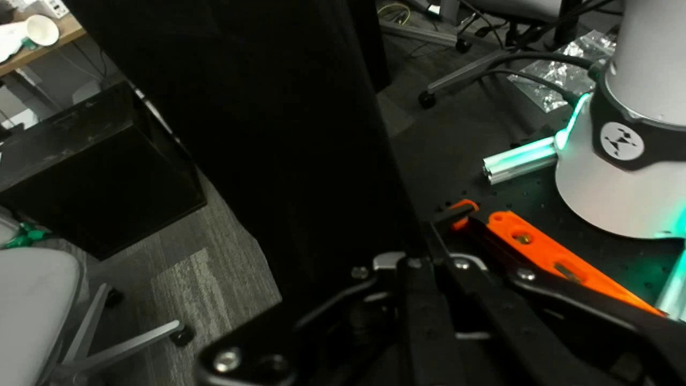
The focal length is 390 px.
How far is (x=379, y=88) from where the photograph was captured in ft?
6.172

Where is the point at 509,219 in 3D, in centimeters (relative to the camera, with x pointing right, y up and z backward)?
(18.7, -2.7, -44.6)

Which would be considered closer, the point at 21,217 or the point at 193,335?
the point at 193,335

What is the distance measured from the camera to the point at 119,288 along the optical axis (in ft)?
5.178

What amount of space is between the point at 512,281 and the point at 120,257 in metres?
1.877

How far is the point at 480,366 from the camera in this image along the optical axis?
0.086 metres

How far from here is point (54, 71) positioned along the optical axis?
2013 millimetres

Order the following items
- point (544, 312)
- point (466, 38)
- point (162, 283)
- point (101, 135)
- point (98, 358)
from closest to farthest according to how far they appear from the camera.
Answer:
point (544, 312), point (98, 358), point (101, 135), point (162, 283), point (466, 38)

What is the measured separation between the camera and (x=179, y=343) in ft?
4.399

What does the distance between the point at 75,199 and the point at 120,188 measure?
148 mm

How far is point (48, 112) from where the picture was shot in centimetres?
178.1

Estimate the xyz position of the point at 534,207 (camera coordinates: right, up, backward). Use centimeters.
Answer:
(22.6, -1.4, -46.7)

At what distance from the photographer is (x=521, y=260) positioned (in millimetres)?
417

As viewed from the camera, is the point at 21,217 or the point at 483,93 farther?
the point at 21,217

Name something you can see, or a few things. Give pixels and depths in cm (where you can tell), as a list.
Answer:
- curtain [278,107]
- office chair [37,305]: 94.9 cm

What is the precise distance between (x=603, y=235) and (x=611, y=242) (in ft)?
0.034

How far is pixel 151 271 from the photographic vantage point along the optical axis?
159.4cm

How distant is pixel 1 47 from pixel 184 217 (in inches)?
34.51
